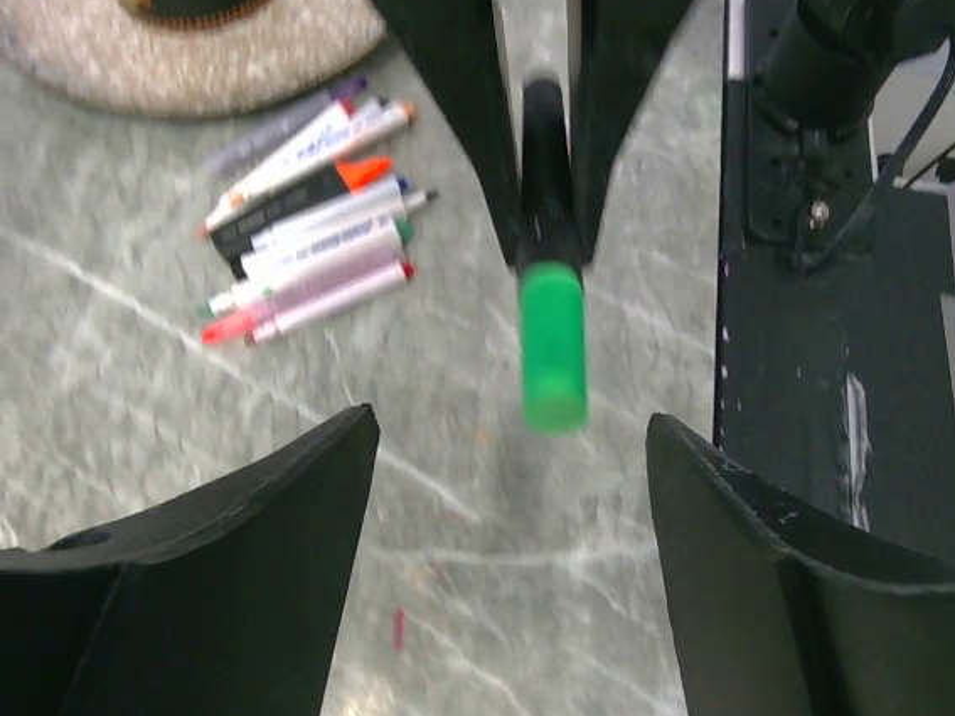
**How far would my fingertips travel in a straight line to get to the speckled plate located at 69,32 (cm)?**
41.2 centimetres

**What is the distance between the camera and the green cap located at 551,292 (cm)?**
15.3 centimetres

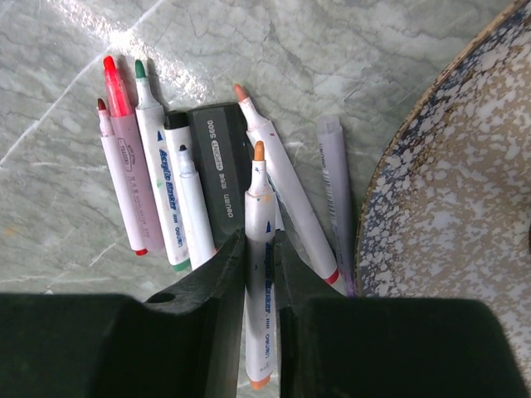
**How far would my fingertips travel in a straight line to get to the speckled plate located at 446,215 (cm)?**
8.7 centimetres

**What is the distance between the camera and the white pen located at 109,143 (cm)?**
15.9 centimetres

